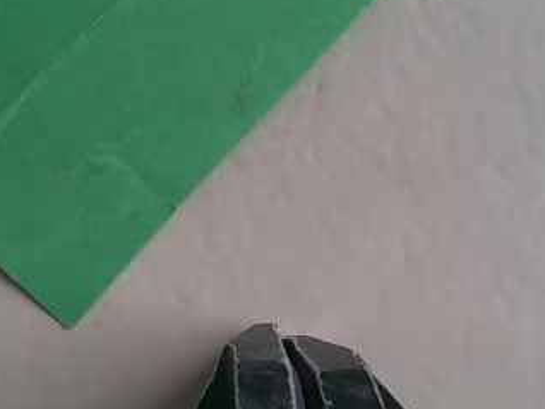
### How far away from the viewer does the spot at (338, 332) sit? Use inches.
4.2 in

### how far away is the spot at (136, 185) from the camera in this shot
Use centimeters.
11.3 cm

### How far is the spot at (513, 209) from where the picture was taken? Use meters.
0.112 m

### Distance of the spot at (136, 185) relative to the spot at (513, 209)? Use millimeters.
63 mm

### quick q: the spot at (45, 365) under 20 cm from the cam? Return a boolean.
True

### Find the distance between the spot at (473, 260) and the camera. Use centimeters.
11.0 cm

